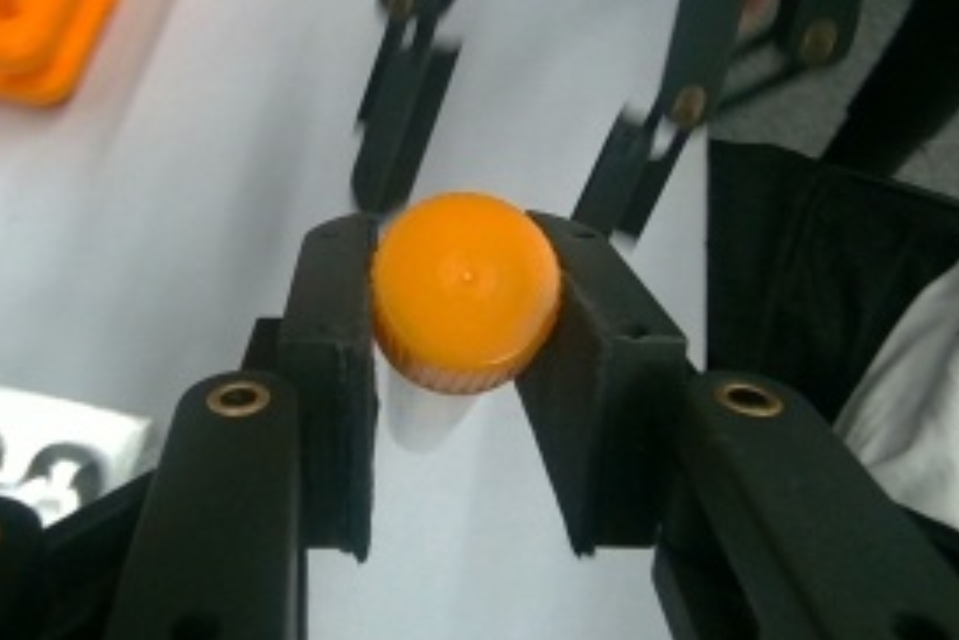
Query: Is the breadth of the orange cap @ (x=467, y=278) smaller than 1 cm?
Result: nope
